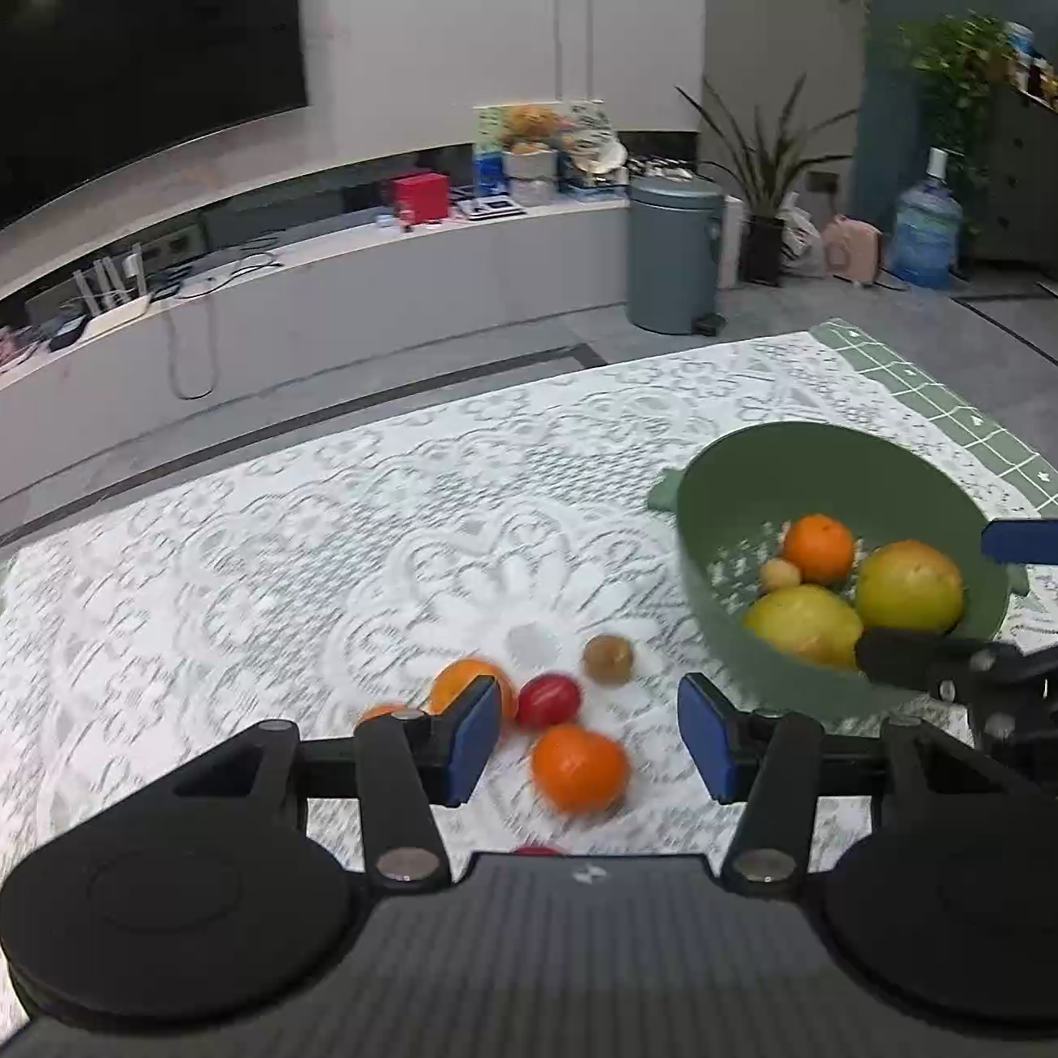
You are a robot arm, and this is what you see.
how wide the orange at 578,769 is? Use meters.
0.046

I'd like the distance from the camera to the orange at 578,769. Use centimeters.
25.5

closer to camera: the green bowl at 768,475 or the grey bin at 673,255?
green bowl

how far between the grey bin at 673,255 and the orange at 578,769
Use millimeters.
1435

